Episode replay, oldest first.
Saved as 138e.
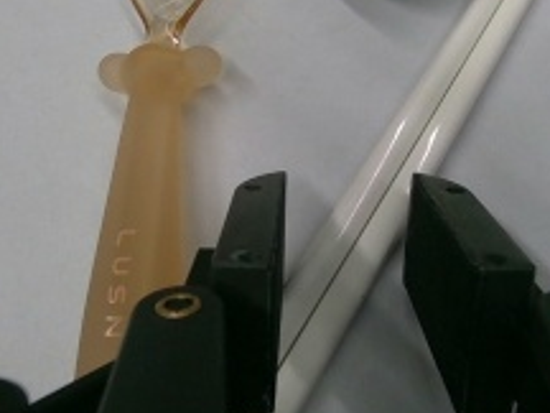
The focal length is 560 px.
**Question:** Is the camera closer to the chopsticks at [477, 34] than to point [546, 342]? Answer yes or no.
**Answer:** No

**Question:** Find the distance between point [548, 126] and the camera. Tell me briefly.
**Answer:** Close to 11.4 cm.

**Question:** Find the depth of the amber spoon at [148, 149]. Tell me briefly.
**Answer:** Its depth is about 11.1 cm.

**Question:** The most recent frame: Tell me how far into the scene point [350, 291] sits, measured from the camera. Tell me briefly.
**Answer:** Maybe 10.8 cm.

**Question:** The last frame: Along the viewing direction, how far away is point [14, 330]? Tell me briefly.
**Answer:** Point [14, 330] sits about 11.3 cm away.

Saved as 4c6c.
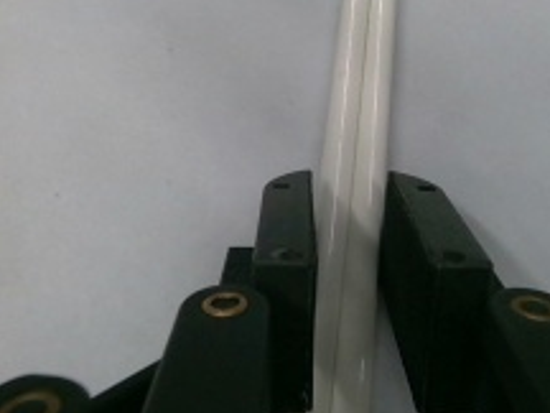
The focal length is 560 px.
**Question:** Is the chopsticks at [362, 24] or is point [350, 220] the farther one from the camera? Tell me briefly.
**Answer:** The chopsticks at [362, 24] is the farther one.

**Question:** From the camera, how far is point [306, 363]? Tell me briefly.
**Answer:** Roughly 7.3 cm from the viewpoint.

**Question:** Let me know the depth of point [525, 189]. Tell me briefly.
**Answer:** Maybe 11.3 cm.

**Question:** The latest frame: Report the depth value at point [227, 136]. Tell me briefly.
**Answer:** Looks like 11.5 cm.

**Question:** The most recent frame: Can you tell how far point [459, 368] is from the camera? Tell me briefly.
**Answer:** It's roughly 7.3 cm from the lens.

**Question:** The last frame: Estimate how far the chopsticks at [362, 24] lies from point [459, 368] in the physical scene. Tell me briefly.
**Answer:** Around 7.9 cm.

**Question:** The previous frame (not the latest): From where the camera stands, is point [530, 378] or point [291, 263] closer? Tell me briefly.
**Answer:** I'd say point [530, 378].

